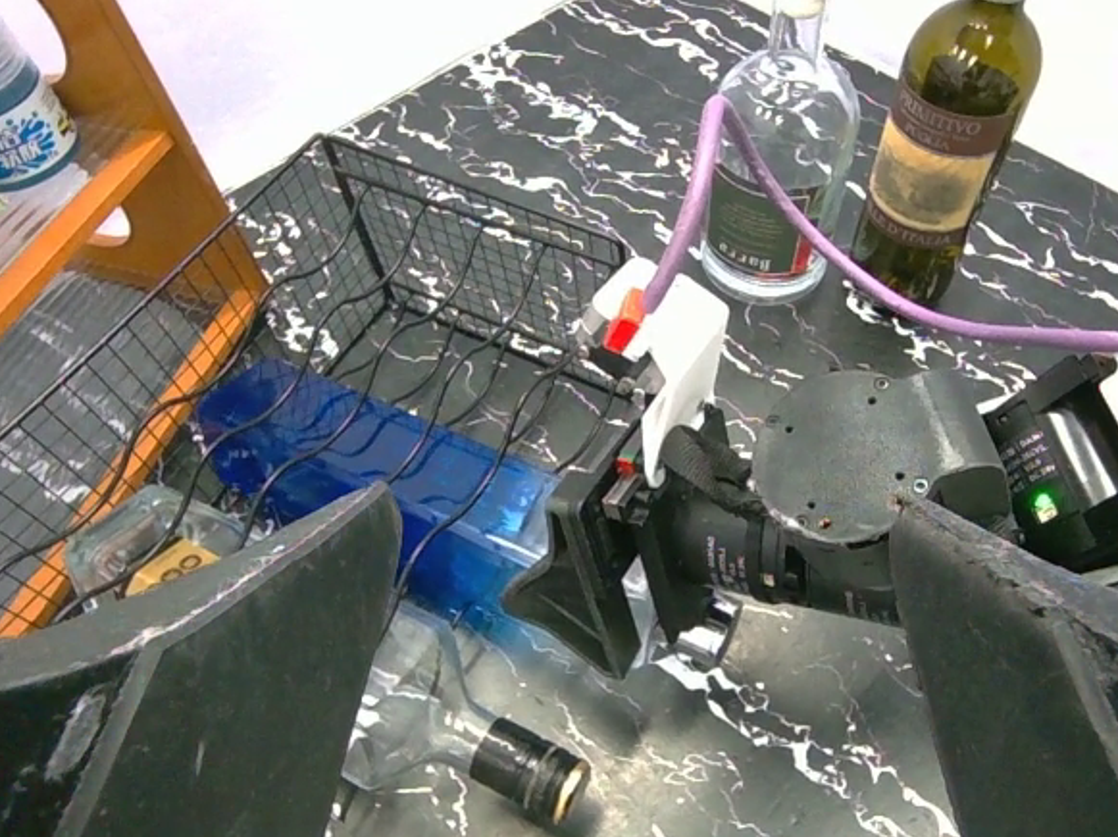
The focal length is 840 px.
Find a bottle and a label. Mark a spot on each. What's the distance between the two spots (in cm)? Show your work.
Bottle: at (968, 74), depth ≈ 43.9 cm
Label: at (16, 145), depth ≈ 42.4 cm
Difference across the image ≈ 49.8 cm
Depth difference = 43.9 - 42.4 = 1.5 cm
Total distance = sqrt(difference across the image^2 + depth difference^2) = sqrt(49.8^2 + 1.5^2) = 49.8 cm
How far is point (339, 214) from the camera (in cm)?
65.1
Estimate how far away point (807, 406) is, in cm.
26.6
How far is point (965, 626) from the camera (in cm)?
11.2
